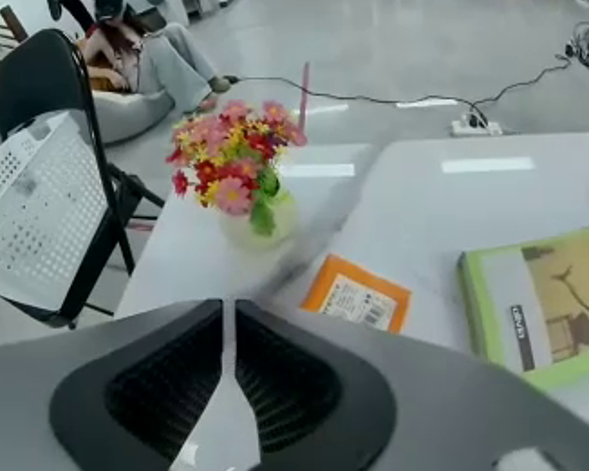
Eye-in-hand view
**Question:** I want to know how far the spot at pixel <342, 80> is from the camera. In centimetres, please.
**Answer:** 132 centimetres

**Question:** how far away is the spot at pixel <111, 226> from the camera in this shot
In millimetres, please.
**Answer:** 498 millimetres

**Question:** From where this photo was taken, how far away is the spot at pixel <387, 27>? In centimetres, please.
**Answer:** 161 centimetres

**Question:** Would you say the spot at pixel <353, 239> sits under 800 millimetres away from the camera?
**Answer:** yes

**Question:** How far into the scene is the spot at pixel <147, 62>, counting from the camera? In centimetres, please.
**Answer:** 112 centimetres

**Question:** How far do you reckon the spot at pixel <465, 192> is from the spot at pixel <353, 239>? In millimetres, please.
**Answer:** 181 millimetres

